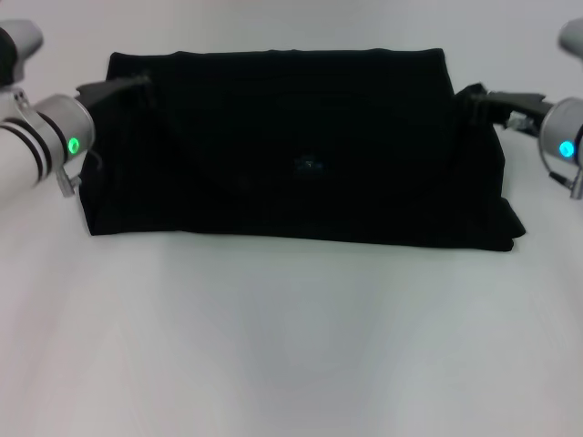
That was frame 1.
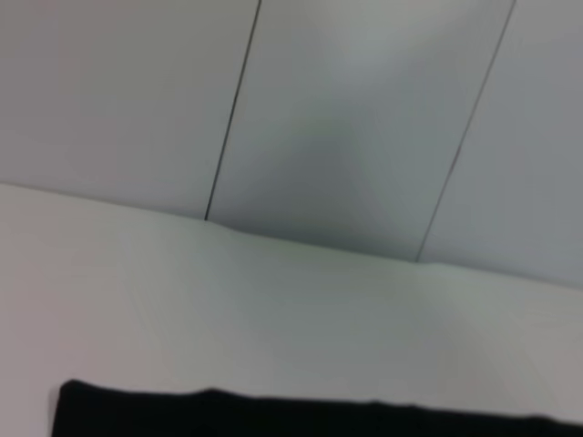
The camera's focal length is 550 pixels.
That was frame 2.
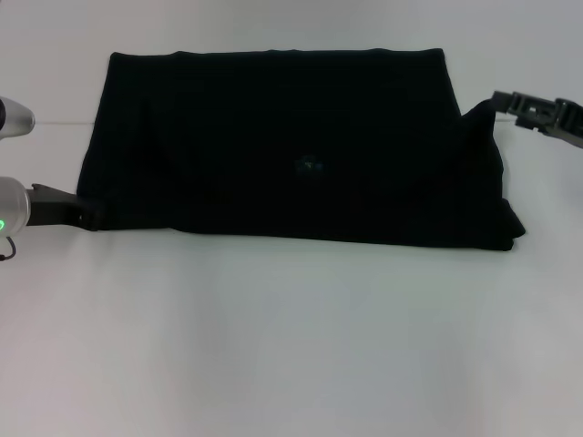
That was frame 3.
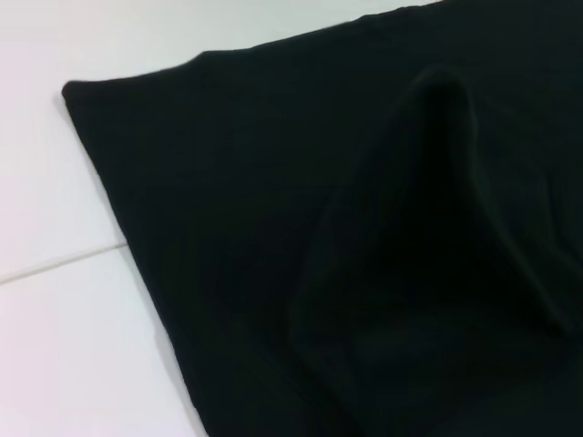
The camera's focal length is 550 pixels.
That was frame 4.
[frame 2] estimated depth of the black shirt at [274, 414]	0.416 m.
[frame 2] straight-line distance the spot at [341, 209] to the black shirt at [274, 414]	0.472 m.
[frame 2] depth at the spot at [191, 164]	0.761 m.
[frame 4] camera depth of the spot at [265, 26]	0.457 m.
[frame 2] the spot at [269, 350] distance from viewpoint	0.504 m.
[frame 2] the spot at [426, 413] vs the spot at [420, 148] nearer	The spot at [426, 413].
